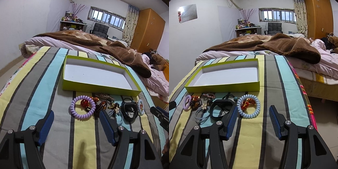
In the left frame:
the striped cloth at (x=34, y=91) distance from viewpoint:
17.6 cm
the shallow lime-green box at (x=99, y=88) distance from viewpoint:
21.4 cm
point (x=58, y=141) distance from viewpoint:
11.4 cm
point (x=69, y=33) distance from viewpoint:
90.5 cm
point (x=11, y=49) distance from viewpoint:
77.9 cm
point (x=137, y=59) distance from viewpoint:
57.3 cm
